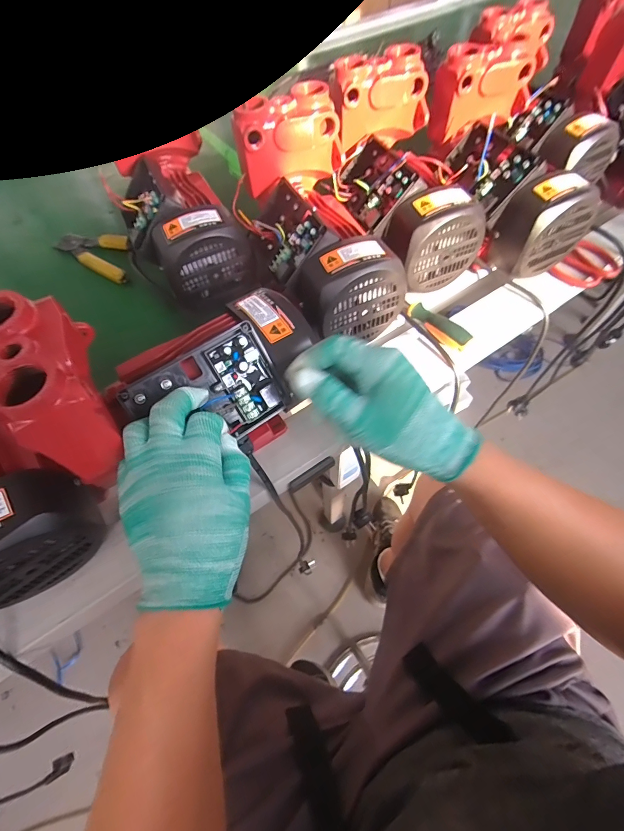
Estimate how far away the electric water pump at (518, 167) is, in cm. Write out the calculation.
Endpoints: (459, 43), (553, 265)
Physical span: about 32.5 cm
Span in pixels = sqrt((553 - 459)^2 + (265 - 43)^2) = 241 px
Focal length: about 360 px
Distance = focal length * physical span / span in pixels = 360 * 32.5 / 241 = 48.5 cm
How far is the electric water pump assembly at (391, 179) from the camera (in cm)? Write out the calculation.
Endpoints: (352, 55), (443, 288)
Physical span: about 32.7 cm
Span in pixels = sqrt((443 - 352)^2 + (288 - 55)^2) = 250 px
Distance = focal length * physical span / span in pixels = 360 * 32.7 / 250 = 47.1 cm
